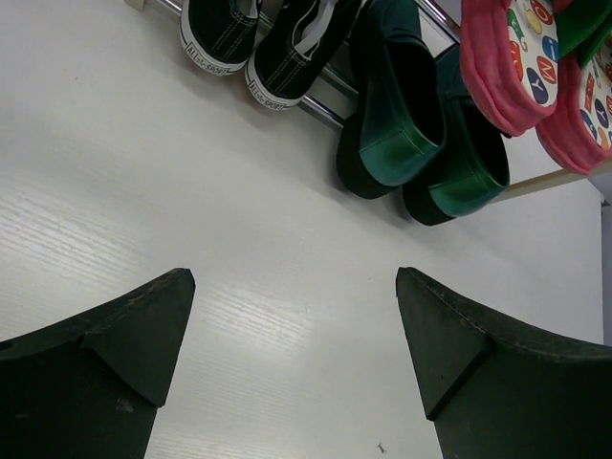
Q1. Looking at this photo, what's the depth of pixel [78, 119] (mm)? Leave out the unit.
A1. 309

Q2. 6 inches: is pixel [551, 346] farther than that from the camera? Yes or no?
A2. no

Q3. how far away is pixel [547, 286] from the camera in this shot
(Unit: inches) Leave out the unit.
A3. 25.7

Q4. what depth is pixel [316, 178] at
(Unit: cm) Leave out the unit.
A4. 42.7

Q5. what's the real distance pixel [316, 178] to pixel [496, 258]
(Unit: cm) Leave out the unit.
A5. 34.3

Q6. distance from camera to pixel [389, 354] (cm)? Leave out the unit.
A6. 43.6

